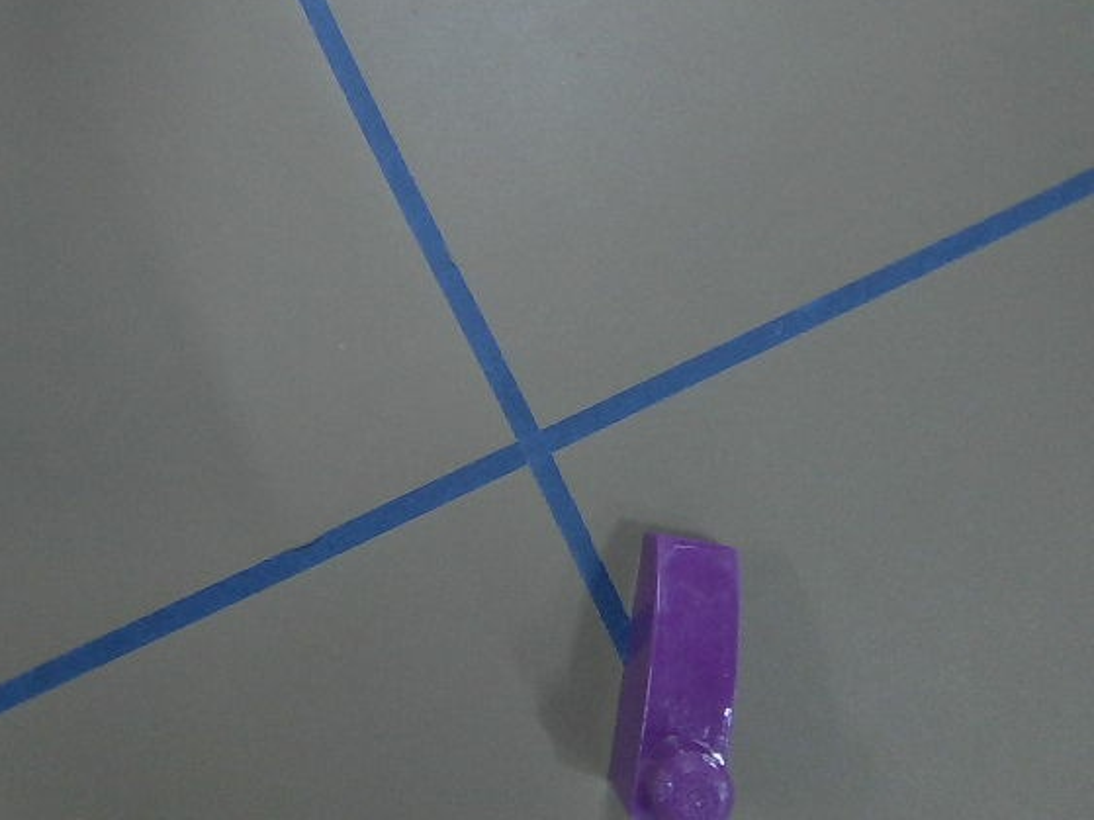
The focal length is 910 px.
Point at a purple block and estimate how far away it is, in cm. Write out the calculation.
Pixel: (674, 721)
Endpoints: (623, 675), (735, 678)
Span in pixels = sqrt((735 - 623)^2 + (678 - 675)^2) = 112 px
Actual span ≈ 4.1 cm
Distance = focal length * actual span / span in pixels = 910 * 4.1 / 112 = 33.3 cm
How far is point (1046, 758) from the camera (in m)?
0.35
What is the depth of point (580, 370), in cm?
36.2
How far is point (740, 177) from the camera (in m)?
0.38
